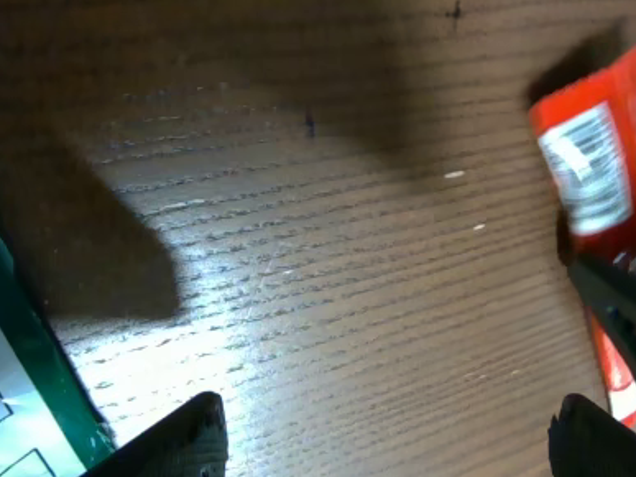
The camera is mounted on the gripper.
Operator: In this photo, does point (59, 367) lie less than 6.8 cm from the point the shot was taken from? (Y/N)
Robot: N
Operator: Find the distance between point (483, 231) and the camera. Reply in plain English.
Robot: Relative to the camera, point (483, 231) sits at a depth of 13.4 cm.
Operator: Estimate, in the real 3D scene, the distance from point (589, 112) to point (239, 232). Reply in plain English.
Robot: The straight-line distance between point (589, 112) and point (239, 232) is 8.4 cm.
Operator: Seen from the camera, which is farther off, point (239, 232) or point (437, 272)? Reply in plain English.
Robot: As for point (239, 232) and point (437, 272), the farther away is point (437, 272).
